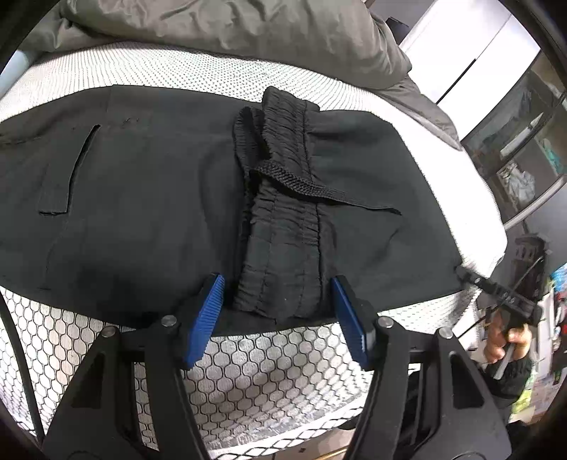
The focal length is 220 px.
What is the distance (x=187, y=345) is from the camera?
0.213 feet

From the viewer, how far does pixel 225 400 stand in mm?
123

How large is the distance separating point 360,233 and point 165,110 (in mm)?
226

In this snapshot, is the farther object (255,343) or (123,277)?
(255,343)

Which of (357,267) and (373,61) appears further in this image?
(373,61)

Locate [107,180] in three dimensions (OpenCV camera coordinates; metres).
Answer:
(-0.133, -0.036, 0.129)

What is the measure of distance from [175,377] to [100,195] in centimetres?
14.4

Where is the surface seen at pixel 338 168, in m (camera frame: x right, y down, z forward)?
(0.063, -0.060, 0.215)

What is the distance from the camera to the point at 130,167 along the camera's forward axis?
0.463ft

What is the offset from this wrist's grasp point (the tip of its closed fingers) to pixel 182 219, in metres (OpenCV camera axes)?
(-0.067, -0.040, 0.012)

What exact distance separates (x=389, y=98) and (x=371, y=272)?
0.65 meters

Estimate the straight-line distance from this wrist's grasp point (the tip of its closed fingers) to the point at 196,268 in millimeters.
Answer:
54

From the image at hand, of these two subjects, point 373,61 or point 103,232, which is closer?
point 103,232

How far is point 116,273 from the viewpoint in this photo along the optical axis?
111 mm

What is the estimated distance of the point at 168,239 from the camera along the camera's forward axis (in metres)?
0.13

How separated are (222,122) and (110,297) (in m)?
0.18

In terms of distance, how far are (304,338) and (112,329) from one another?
0.15m

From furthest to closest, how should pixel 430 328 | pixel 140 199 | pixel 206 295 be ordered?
pixel 430 328, pixel 140 199, pixel 206 295

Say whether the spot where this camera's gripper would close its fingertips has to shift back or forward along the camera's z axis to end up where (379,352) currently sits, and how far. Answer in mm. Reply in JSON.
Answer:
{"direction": "back", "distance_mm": 64}

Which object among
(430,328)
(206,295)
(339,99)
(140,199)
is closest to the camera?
(206,295)

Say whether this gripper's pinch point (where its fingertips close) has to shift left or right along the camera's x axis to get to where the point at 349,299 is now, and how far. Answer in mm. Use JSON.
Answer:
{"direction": "right", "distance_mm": 35}

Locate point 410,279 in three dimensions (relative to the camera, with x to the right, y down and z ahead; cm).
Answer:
(14.8, 5.9, 20.8)

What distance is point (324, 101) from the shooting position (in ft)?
1.23

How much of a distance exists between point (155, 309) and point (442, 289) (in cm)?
32.6

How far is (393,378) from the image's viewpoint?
4.9 centimetres

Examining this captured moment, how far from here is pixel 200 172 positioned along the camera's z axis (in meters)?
0.16

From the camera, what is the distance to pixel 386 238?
20.4 centimetres
